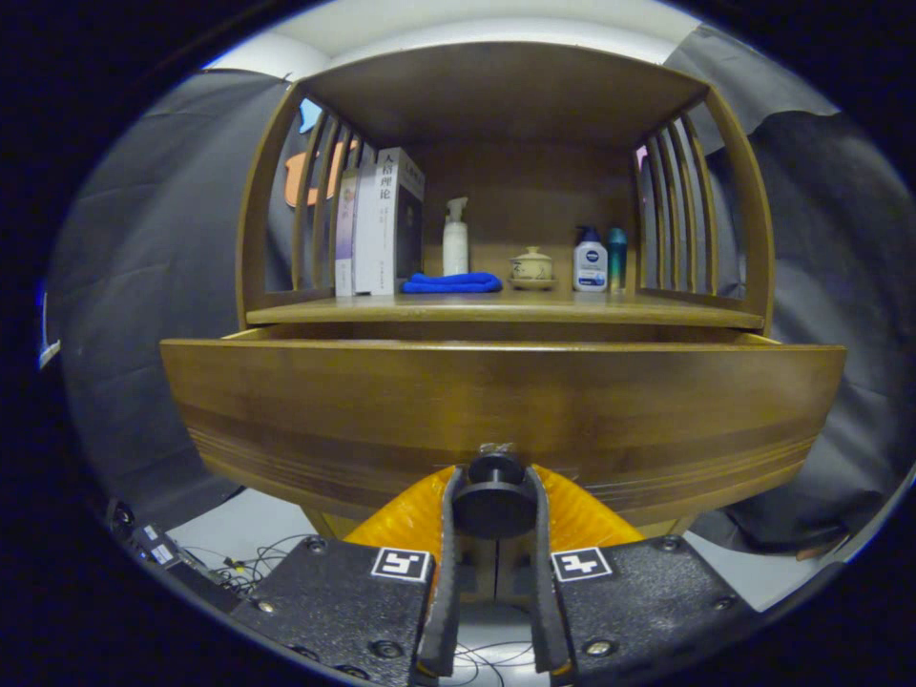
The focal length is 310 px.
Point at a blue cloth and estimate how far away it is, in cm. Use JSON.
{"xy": [479, 282], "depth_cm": 41.4}
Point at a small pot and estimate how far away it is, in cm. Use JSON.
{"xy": [530, 265], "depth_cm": 46.7}
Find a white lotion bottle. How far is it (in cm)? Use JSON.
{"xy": [454, 227], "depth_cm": 48.1}
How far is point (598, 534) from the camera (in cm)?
7.6
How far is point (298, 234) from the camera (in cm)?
30.1
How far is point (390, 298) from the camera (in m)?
0.329
